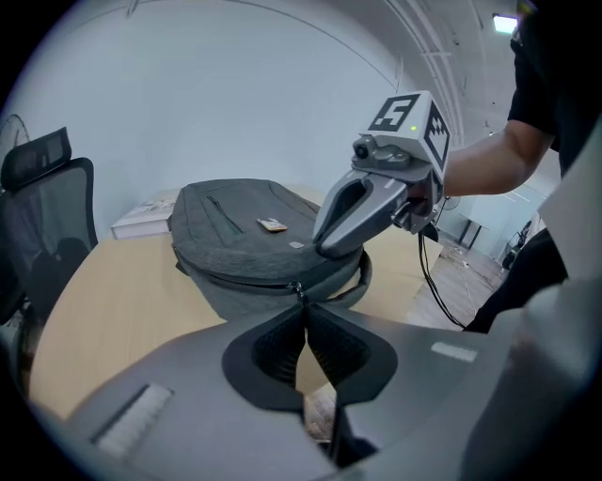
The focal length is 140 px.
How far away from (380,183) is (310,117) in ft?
3.55

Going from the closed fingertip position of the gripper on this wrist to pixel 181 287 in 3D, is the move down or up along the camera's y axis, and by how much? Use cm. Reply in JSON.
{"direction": "down", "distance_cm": 2.3}

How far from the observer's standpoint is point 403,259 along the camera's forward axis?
294 millimetres

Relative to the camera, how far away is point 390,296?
20.1cm

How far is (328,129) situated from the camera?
3.176ft

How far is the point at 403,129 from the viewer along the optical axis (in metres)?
0.10

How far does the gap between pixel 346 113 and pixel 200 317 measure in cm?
148.1

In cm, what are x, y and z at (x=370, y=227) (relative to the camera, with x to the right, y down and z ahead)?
(6.4, -0.7, 12.8)

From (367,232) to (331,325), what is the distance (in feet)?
0.30

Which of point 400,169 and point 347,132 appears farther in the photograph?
point 347,132

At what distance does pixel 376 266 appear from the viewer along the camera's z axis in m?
0.27

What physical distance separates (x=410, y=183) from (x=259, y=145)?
96.4cm

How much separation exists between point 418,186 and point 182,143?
104.9cm

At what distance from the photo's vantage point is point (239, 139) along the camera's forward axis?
0.74 meters

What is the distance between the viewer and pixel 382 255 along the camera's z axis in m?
0.30

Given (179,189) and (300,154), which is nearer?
(179,189)

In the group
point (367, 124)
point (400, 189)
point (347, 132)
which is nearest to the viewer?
point (400, 189)

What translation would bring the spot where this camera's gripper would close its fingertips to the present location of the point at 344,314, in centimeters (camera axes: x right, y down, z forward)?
(1.9, -0.3, -2.8)

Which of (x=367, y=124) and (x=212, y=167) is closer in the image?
(x=367, y=124)

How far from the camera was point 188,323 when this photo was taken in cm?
12.8

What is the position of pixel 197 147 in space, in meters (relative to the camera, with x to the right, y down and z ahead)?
(-0.620, -0.514, 0.641)

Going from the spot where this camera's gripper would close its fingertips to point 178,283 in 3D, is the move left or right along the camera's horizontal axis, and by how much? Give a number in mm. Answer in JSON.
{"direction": "left", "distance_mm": 195}

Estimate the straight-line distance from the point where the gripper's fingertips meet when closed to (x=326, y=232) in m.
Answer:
0.07

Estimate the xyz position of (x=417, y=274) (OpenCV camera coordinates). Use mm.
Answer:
(243, 84, 250)

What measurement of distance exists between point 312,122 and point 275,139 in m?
0.32

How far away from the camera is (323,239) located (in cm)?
14.6

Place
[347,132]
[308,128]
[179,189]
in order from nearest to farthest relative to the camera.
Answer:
[179,189]
[308,128]
[347,132]
